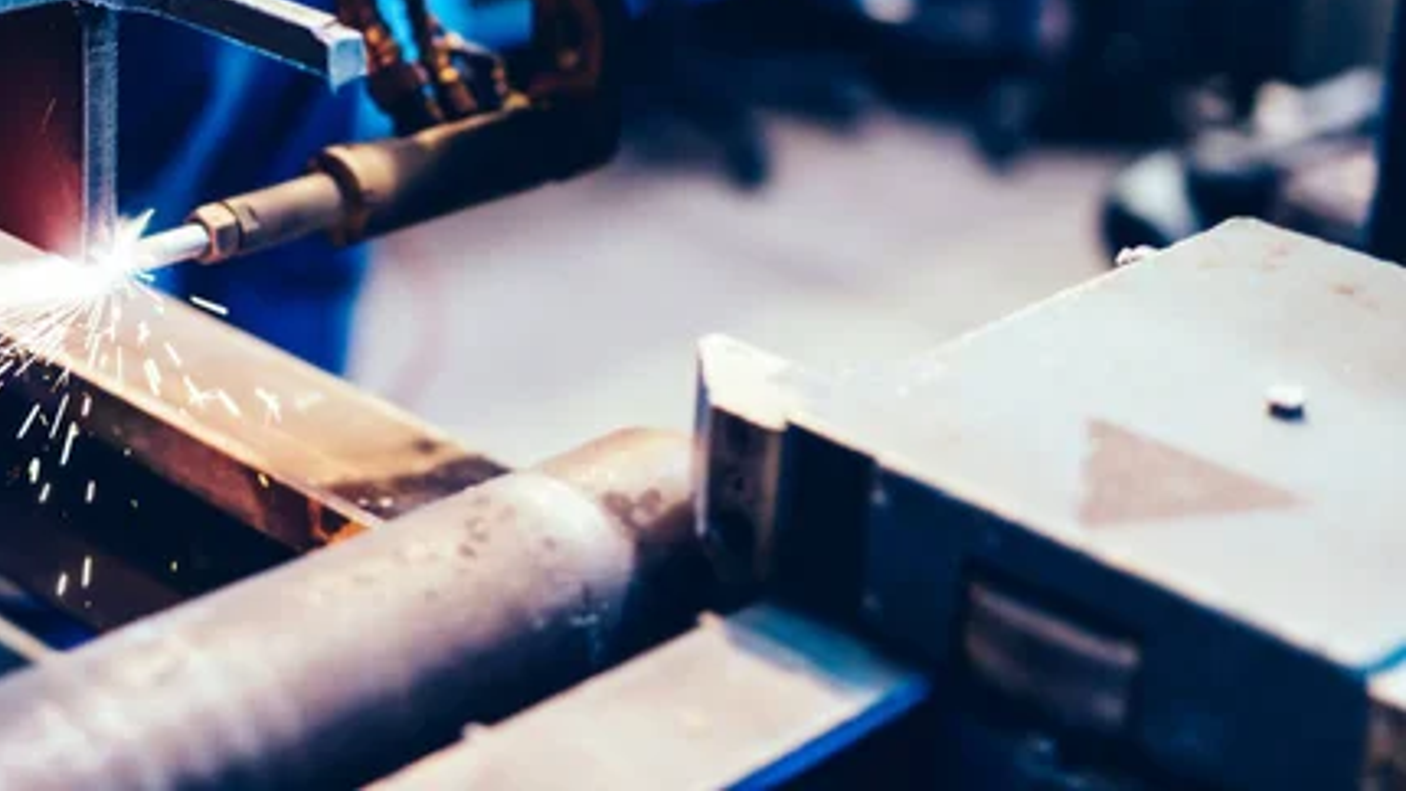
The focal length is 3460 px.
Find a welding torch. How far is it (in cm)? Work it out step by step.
Location: (394, 184)
Edge pixels: (135, 256), (616, 122)
Size in the image = √((616 - 135)² + (256 - 122)²) = 499 px
Physical size ≈ 28.0 cm
Distance from the camera = focal length × physical size / size in the image = 3460 × 28.0 / 499 = 194.1 cm
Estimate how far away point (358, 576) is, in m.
1.482
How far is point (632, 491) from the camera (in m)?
1.566
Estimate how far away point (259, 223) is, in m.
1.867
